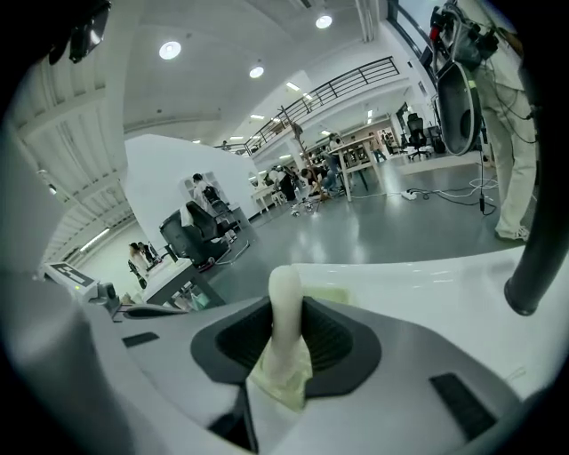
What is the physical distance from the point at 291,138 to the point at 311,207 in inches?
176.71

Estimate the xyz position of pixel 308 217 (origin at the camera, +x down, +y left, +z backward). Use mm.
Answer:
(-193, -335, -2087)

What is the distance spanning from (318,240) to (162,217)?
10.080ft

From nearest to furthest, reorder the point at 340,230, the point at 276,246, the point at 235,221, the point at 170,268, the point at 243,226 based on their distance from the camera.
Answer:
the point at 170,268 → the point at 340,230 → the point at 276,246 → the point at 235,221 → the point at 243,226

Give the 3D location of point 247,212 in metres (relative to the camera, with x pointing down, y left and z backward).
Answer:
(-0.538, 1.253, -4.194)

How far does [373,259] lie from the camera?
801 mm

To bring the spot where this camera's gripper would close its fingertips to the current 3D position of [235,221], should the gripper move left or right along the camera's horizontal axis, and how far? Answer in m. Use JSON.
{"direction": "left", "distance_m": 0.774}

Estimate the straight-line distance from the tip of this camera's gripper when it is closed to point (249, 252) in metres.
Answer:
1.856

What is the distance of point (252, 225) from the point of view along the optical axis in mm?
3478

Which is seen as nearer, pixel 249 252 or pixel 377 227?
pixel 377 227

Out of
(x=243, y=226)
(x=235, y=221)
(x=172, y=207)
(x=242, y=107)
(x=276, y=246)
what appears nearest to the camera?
(x=276, y=246)

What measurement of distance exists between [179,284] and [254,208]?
391.4 cm

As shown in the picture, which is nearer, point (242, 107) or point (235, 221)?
point (235, 221)

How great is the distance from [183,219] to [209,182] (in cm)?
223.7

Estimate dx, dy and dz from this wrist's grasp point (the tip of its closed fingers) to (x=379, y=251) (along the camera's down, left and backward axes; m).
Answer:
(0.103, -0.652, -0.718)

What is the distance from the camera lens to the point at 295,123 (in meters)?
1.698

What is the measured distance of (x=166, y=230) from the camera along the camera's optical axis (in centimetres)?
174.0

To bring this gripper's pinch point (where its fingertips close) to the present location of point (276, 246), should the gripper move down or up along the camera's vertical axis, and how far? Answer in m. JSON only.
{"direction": "down", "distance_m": 0.158}

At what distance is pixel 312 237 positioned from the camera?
56.99 inches

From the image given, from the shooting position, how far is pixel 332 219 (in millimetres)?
1612

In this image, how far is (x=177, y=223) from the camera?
174.2 cm

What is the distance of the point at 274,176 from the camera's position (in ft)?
13.548

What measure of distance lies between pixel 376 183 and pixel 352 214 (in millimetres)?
1210

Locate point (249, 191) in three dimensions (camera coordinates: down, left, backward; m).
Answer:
(-1.302, 1.274, -4.405)

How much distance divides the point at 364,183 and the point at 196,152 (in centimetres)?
418.6

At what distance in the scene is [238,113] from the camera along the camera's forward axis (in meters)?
5.417

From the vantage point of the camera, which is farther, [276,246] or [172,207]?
[172,207]
